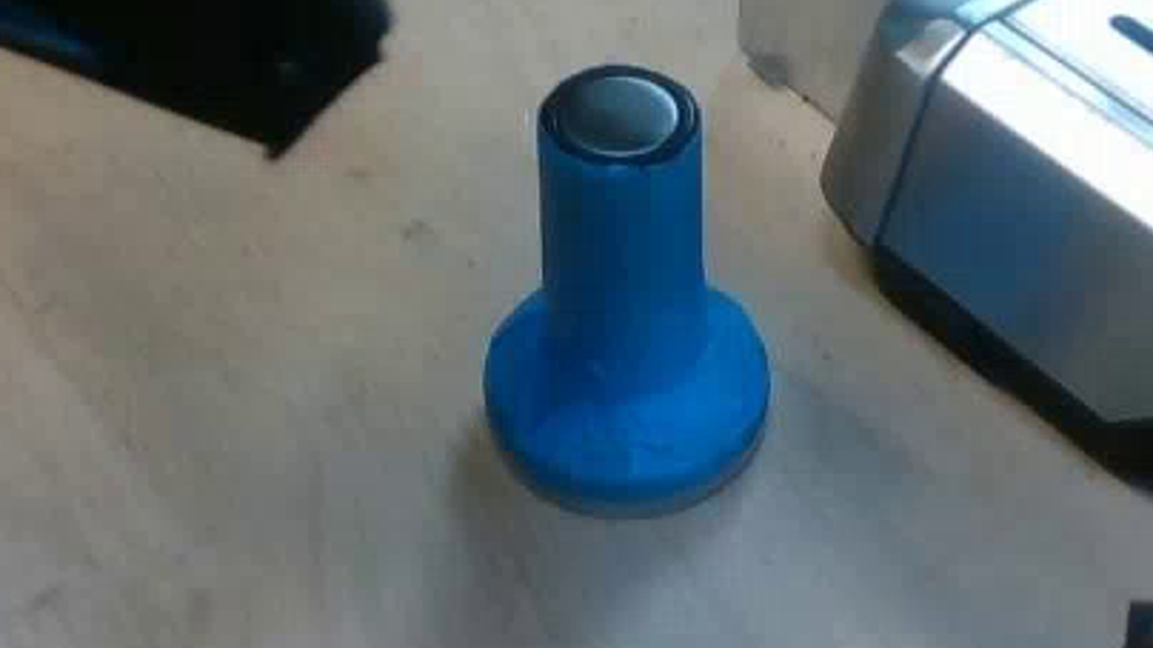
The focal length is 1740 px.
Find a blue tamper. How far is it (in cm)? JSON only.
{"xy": [626, 346], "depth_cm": 28.4}
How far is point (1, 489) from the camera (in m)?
0.307
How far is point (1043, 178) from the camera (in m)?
0.282
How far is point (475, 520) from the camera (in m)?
0.301
